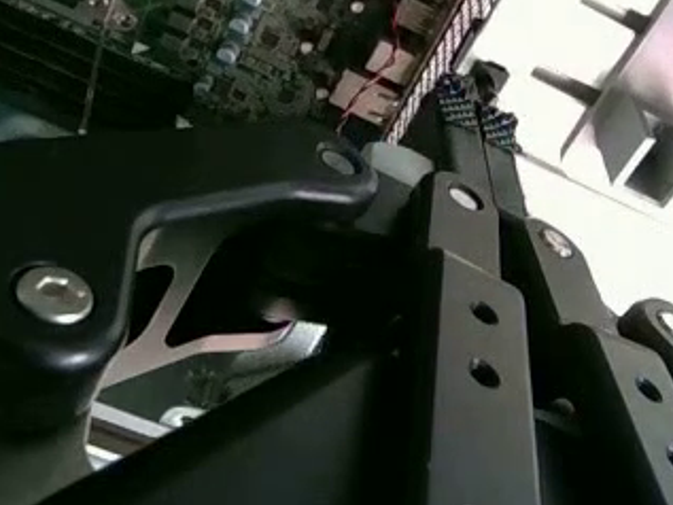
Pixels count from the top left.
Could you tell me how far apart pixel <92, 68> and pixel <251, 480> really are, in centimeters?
32.7
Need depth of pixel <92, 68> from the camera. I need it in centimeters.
36.6
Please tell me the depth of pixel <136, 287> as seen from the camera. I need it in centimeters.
9.8
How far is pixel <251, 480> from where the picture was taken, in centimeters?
7.0
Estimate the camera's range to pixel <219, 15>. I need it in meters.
0.352
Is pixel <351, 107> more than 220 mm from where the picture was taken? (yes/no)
Yes.
